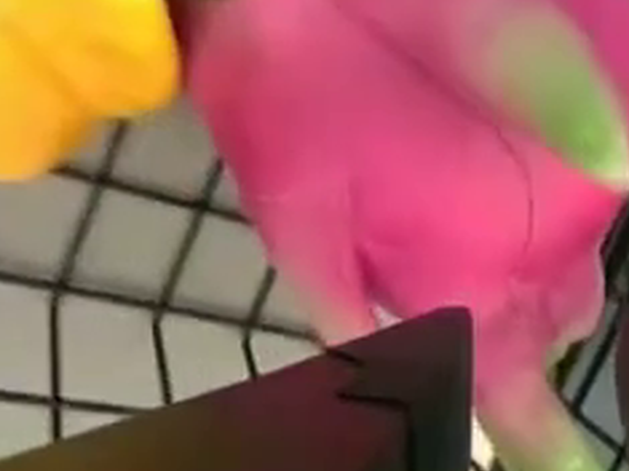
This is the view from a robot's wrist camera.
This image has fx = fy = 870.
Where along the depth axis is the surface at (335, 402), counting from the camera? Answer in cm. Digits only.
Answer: 7.0
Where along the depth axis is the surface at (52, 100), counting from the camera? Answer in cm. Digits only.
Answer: 16.4
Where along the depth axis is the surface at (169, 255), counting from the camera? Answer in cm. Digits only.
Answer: 24.3
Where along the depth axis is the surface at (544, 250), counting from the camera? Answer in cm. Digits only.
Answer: 15.7
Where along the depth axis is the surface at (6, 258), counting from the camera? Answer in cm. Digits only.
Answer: 22.7
